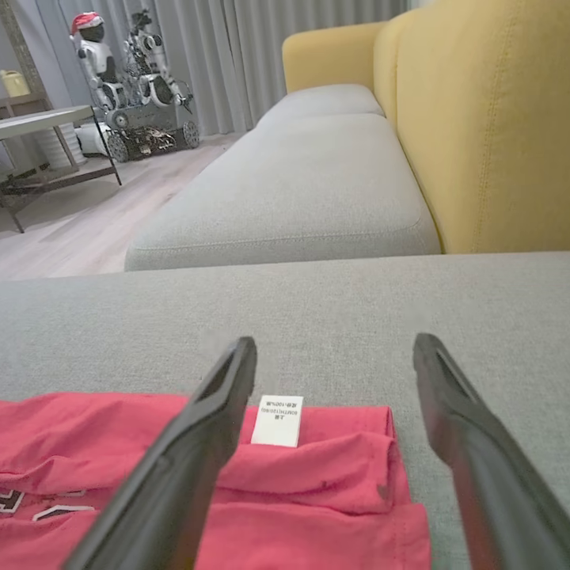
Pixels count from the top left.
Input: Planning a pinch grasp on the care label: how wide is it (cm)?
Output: 2.5
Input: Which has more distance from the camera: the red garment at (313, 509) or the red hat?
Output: red hat
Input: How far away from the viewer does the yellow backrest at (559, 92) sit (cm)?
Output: 44.6
